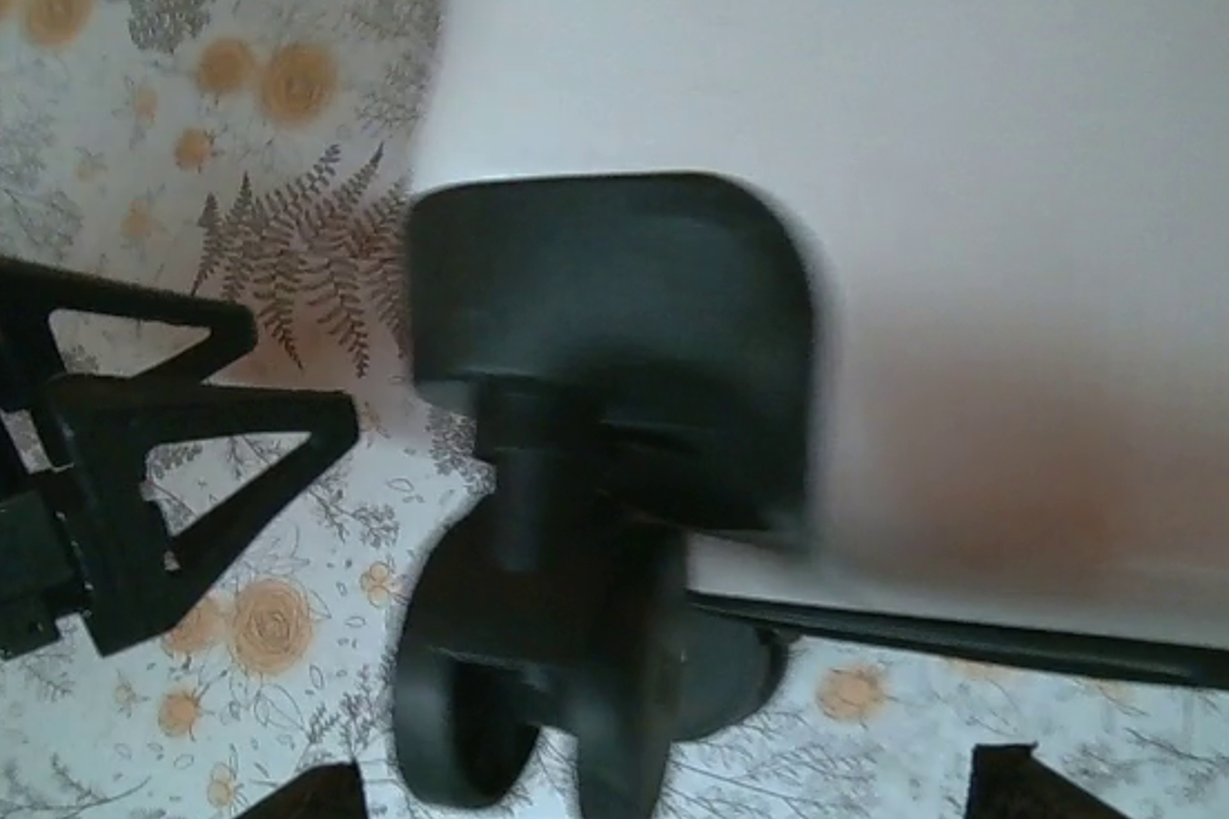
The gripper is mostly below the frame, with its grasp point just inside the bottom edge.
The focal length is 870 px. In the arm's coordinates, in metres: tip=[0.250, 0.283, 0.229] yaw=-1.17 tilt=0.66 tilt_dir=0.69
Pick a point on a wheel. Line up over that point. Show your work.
Wheel: at (579, 704)
Spot straight below the gripper: (799, 693)
Offset right in the picture ≈ -0.022 m
Offset up in the picture ≈ 0.008 m
Picture right, in the arm's axes = (cos(yaw), sin(yaw)) = (cos(-1.17), sin(-1.17)) = (0.390, -0.921)
Picture up, in the arm's axes = (-sin(yaw), cos(yaw)) = (0.921, 0.390)
Move = offset right * picture right + offset up * picture up = -0.022 * (0.390, -0.921) + 0.008 * (0.921, 0.390) = (-0.001, 0.023) m
Goal = tip + move = (0.250, 0.283) + (-0.001, 0.023) = (0.249, 0.306) m
Length of the move = sqrt((-0.001)^2 + 0.023^2) = 0.023 m
Already lined up (within 0.02 m)? 0.023 >= 0.02, so no
